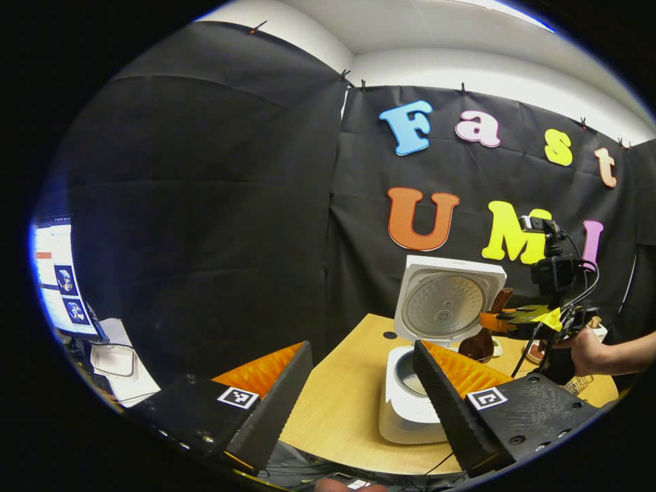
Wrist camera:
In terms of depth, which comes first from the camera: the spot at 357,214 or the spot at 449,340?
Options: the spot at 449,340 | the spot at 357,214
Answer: the spot at 449,340
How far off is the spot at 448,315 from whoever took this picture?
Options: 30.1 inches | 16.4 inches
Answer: 16.4 inches
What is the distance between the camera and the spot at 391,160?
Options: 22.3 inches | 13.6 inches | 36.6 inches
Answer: 36.6 inches
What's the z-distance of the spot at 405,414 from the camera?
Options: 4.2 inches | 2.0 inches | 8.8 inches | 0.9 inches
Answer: 8.8 inches
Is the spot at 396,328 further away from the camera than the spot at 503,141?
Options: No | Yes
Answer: No
